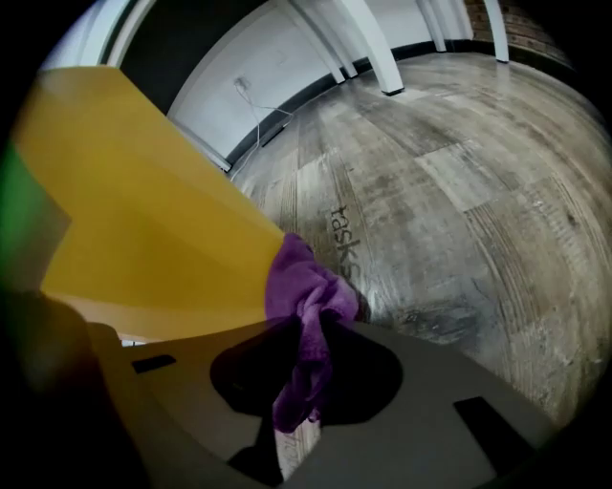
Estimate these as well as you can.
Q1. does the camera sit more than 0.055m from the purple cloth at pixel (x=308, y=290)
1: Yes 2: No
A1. 1

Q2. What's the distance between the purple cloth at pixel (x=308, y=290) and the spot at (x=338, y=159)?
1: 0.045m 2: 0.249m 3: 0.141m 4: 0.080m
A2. 2

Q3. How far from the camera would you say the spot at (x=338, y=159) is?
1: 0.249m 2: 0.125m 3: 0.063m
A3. 1

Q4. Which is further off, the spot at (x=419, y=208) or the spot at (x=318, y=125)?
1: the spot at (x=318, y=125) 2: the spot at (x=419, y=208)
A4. 1

